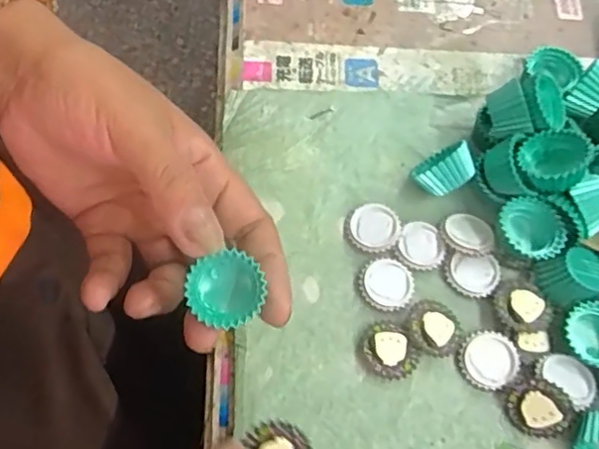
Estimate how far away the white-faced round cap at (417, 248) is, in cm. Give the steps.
Edge pixels: (395, 246), (445, 246)
Actual size: about 2.6 cm
Apparent size = 445 - 395 = 50 px
Focal length: about 600 px
Depth = focal length * actual size / apparent size = 600 * 2.6 / 50 = 31.2 cm
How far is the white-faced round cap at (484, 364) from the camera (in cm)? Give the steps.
Edge pixels: (456, 362), (521, 362)
Actual size: about 3.2 cm
Apparent size = 521 - 456 = 65 px
Depth = focal length * actual size / apparent size = 600 * 3.2 / 65 = 29.5 cm
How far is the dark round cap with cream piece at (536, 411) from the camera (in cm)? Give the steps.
Edge pixels: (504, 410), (575, 410)
Actual size: about 3.3 cm
Apparent size = 575 - 504 = 71 px
Depth = focal length * actual size / apparent size = 600 * 3.3 / 71 = 27.9 cm
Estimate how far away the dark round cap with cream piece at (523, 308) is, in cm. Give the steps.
Edge pixels: (493, 308), (552, 308)
Actual size: about 3.0 cm
Apparent size = 552 - 493 = 59 px
Depth = focal length * actual size / apparent size = 600 * 3.0 / 59 = 30.5 cm
